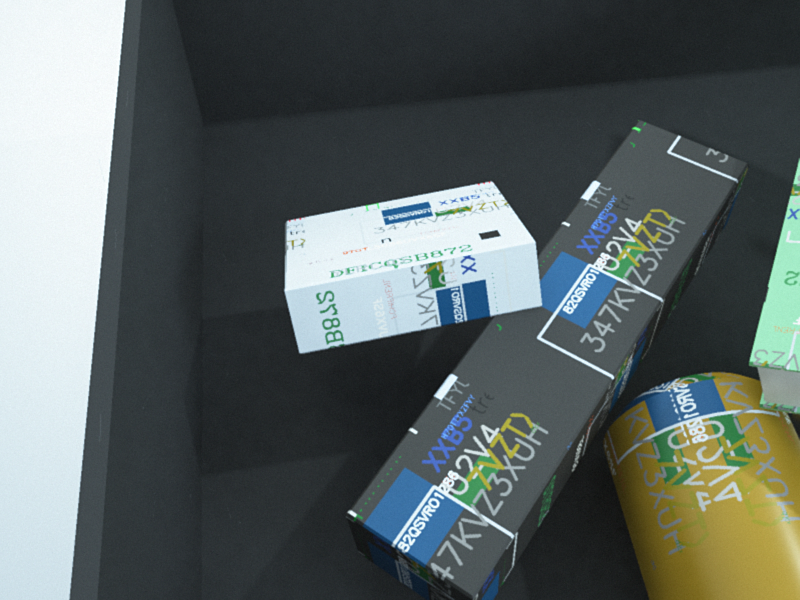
Depth of the spot at <743, 388> from the viewer?
=> Looks like 288 millimeters.
i need the depth for the spot at <253, 390>
=> It's roughly 362 millimeters from the lens.
What's the distance between the spot at <420, 185> and the box at <407, 267>?
=> approx 146 millimeters
The box at <407, 267> is how far from the camera?
=> Somewhere near 291 millimeters.
Quick sanity check: the spot at <420, 185> more than 210 millimeters out from the camera?
=> Yes
